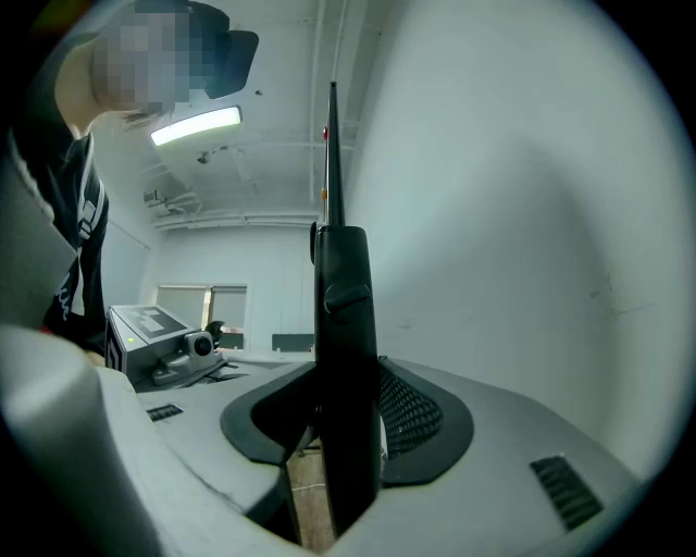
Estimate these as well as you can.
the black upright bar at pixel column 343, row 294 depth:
0.10 meters
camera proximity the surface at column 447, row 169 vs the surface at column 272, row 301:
the surface at column 447, row 169
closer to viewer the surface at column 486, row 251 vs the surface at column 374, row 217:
the surface at column 486, row 251
